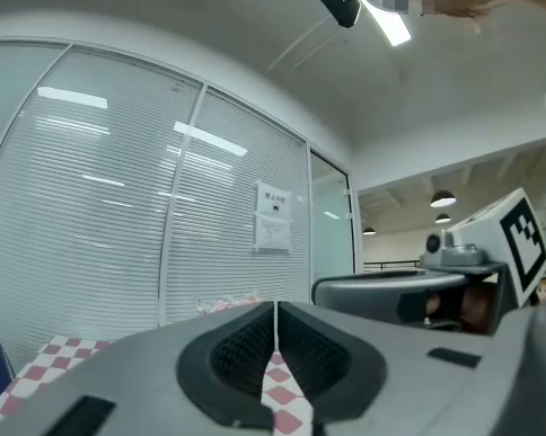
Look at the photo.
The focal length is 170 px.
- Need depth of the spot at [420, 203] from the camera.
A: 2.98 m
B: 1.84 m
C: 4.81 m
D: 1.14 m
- C
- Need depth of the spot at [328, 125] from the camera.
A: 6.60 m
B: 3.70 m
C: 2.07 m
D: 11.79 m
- C
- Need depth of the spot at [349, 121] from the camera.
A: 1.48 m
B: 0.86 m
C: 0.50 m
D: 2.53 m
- D
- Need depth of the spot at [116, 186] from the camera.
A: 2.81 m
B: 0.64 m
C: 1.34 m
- B
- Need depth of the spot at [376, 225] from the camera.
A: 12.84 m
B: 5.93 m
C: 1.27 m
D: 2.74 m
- B
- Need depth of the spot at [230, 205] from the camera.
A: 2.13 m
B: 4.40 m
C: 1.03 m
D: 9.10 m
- C
